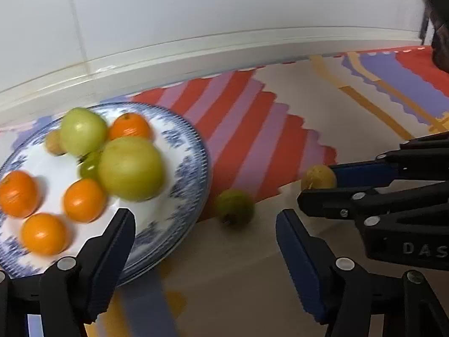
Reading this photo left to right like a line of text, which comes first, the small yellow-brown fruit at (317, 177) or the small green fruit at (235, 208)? The small green fruit
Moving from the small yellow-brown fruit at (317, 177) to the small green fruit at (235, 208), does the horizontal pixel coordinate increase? No
